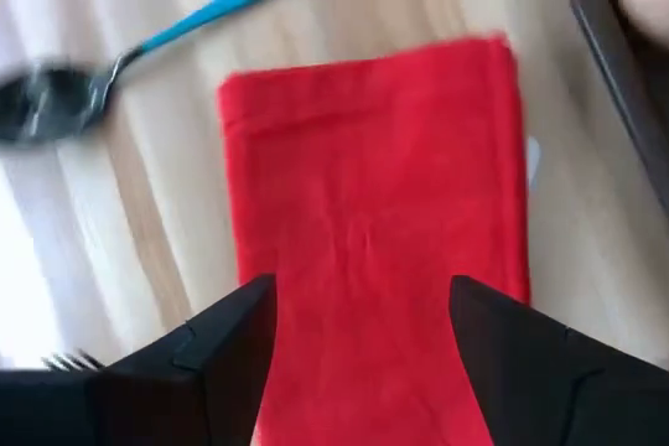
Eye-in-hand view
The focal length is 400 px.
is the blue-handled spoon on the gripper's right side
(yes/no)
no
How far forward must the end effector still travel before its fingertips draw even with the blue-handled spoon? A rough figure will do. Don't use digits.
ninety millimetres
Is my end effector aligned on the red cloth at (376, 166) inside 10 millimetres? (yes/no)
no
